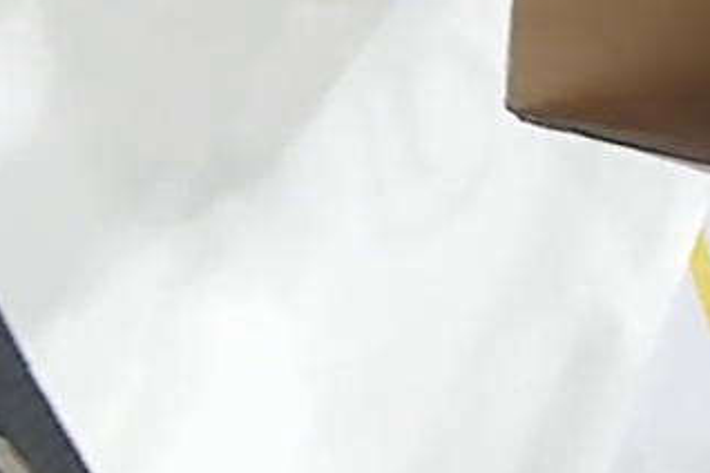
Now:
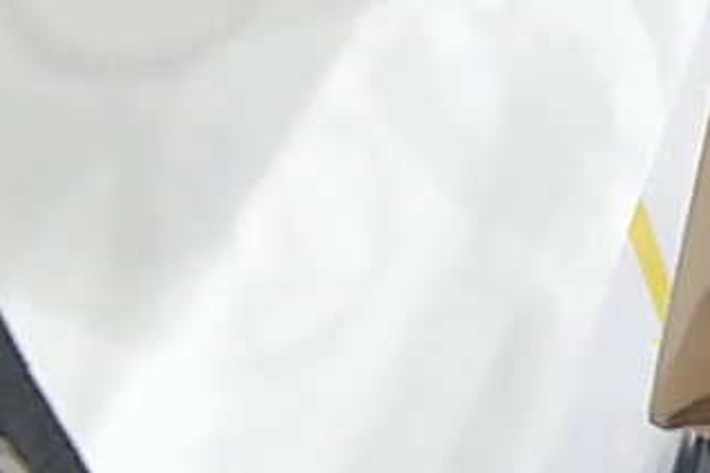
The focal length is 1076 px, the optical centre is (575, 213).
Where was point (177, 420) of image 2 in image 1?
[261, 407]
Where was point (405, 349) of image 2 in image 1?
[471, 355]
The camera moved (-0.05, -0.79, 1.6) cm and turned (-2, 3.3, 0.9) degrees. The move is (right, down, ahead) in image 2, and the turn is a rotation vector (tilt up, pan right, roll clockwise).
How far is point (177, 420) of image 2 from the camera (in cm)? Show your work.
In image 1: (261, 407)
Lens distortion: small
Corrected for the turn = (261, 407) rotated by (2, -3.3, -0.9) degrees = (197, 377)
Shift in y = 377 - 420 = -43 px
Pixels from centre = 377 - 213 = 164 px
Depth = (focal length * move down - pixels from centre * move ahead) / shift = (1076 * (-0.79) - 164 * 1.6) / (-43) = (-850.04 - 262.4) / (-43) = -1112.44 / (-43) = 25.9 cm
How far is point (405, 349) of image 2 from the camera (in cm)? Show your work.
In image 1: (471, 355)
Lens distortion: small
Corrected for the turn = (471, 355) rotated by (2, -3.3, -0.9) degrees = (411, 320)
Shift in y = 320 - 349 = -29 px
Pixels from centre = 320 - 213 = 107 px
Depth = (focal length * move down - pixels from centre * move ahead) / shift = (1076 * (-0.79) - 107 * 1.6) / (-29) = (-850.04 - 171.2) / (-29) = -1021.24 / (-29) = 35.2 cm
